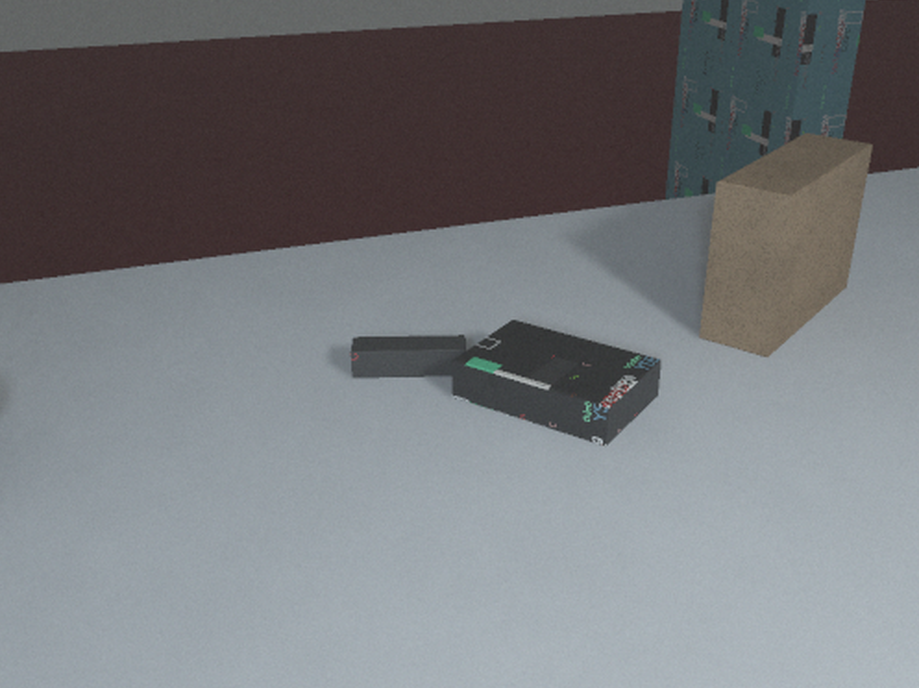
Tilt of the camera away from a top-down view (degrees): 64
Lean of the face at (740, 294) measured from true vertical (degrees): 0
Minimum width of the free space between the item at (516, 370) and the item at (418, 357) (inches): 0.3
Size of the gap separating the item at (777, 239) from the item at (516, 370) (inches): 3.0
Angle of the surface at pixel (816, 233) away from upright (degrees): 0
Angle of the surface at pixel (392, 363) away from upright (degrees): 0
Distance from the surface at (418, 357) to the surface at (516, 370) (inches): 2.4
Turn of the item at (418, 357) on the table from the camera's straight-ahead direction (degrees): 89
